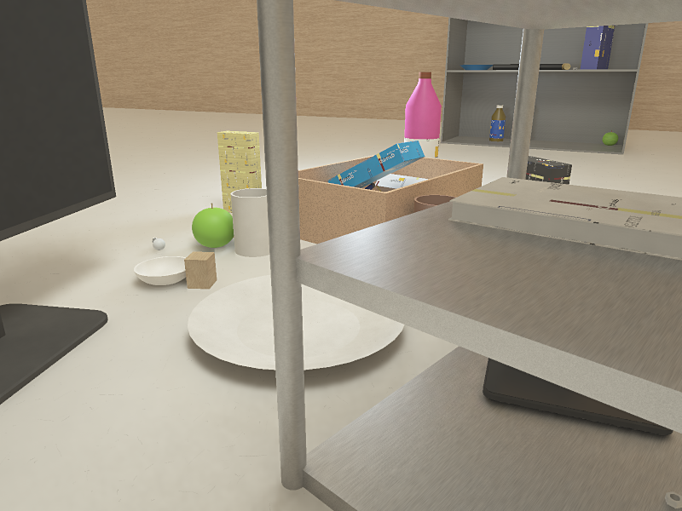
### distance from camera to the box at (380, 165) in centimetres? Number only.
98.5

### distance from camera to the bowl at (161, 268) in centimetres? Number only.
80.9

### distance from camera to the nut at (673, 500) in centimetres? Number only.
35.1

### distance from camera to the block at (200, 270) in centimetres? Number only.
74.4

